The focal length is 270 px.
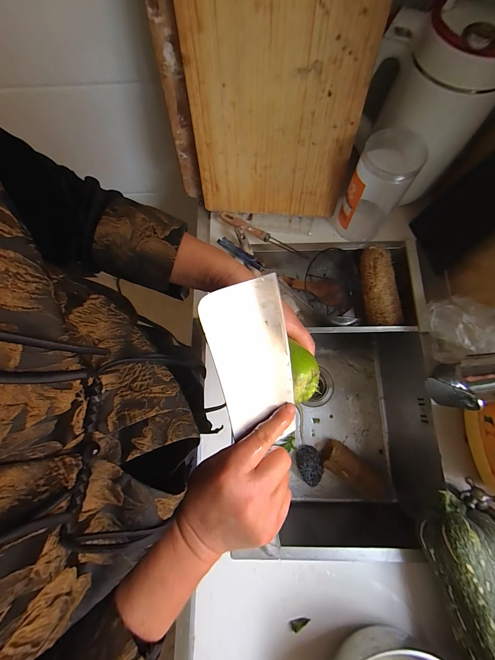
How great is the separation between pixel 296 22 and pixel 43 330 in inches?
21.27

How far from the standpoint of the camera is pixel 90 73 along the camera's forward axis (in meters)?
0.558

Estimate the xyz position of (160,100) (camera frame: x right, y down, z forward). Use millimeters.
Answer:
(-187, -492, 579)

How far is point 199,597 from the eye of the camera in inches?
17.70

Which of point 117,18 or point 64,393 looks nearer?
point 64,393

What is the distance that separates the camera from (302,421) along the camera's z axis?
2.328 ft

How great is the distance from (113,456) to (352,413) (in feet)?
2.087

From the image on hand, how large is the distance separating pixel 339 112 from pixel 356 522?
80.5 cm

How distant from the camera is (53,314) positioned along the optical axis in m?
0.161

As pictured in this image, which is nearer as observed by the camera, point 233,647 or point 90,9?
point 233,647

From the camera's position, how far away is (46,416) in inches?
6.39

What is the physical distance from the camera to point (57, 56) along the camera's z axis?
0.541 m

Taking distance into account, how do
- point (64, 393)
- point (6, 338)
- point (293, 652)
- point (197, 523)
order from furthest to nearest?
1. point (293, 652)
2. point (197, 523)
3. point (64, 393)
4. point (6, 338)

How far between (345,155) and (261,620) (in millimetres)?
819

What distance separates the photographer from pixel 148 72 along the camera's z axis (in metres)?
0.538

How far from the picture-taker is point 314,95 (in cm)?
44.1

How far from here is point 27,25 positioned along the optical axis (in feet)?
1.674

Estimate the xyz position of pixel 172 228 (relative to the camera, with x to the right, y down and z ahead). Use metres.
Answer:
(-0.084, -0.114, 0.303)

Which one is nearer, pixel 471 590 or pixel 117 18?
pixel 471 590

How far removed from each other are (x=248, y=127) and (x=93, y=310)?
44.7cm

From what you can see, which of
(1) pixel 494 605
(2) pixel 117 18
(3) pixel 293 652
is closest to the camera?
(1) pixel 494 605

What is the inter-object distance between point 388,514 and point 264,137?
817 millimetres

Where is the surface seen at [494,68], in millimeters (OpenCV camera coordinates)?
(355, -376, 389)
